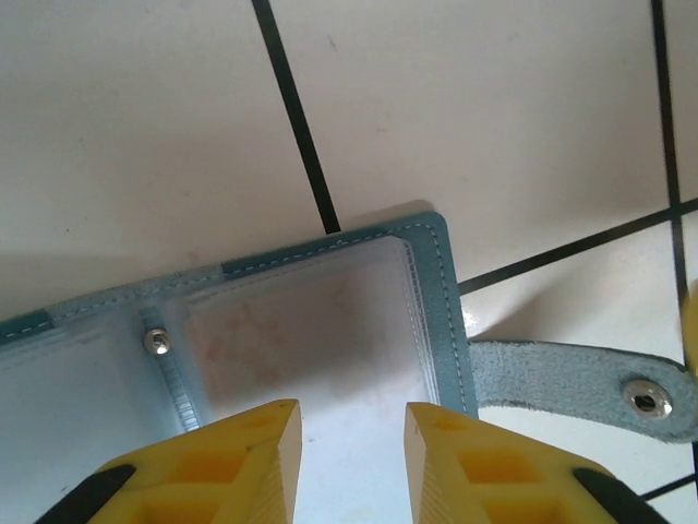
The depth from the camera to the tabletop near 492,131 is 4.4 in.
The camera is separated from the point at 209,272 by 4.3 in.
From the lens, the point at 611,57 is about 4.5 in away.
